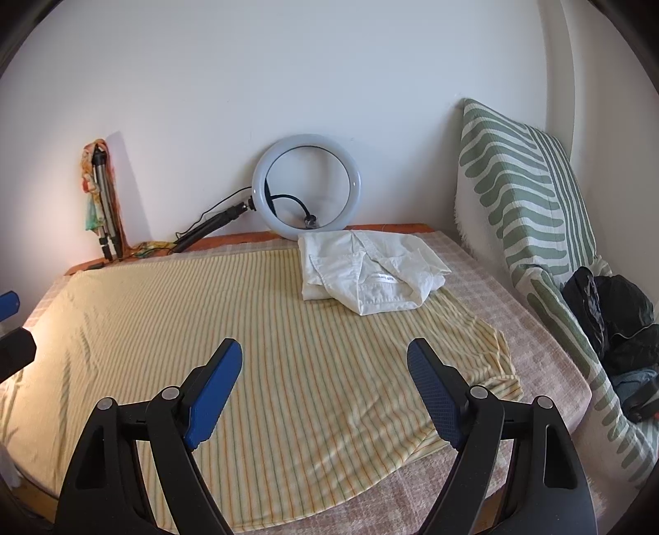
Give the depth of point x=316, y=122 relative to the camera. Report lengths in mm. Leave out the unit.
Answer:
502
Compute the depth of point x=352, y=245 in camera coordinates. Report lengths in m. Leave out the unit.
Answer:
0.463
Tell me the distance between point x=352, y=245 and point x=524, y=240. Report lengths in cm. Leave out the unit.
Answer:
39.0
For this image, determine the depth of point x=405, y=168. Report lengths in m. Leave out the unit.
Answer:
0.604
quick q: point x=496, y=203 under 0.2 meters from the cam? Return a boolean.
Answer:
False
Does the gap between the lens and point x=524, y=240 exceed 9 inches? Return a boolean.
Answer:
True
